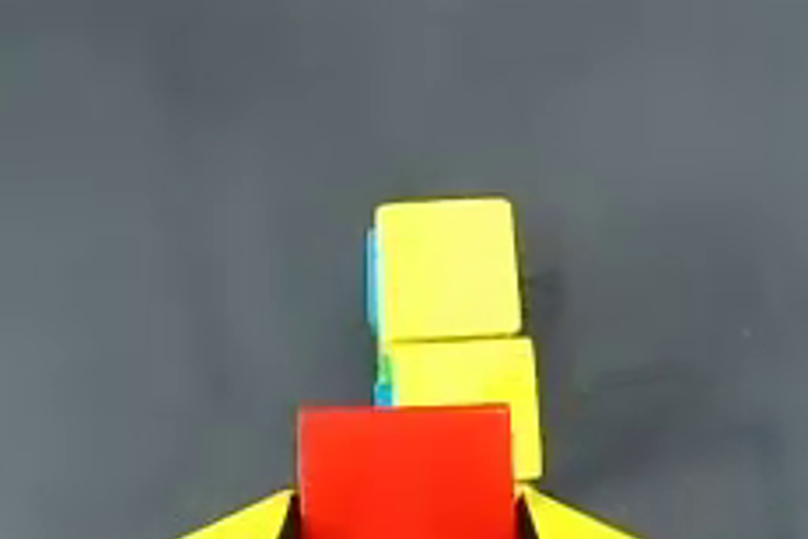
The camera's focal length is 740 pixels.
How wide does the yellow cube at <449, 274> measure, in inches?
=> Roughly 1.2 inches.
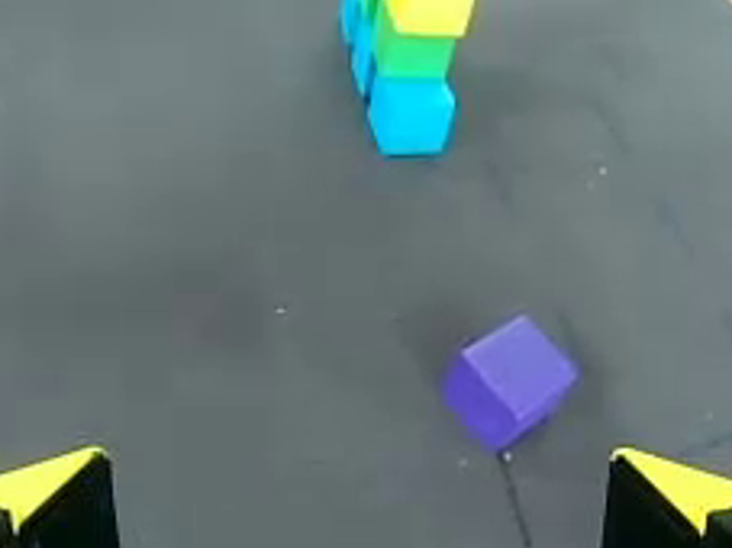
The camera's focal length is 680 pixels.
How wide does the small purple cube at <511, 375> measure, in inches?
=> Roughly 1.6 inches.
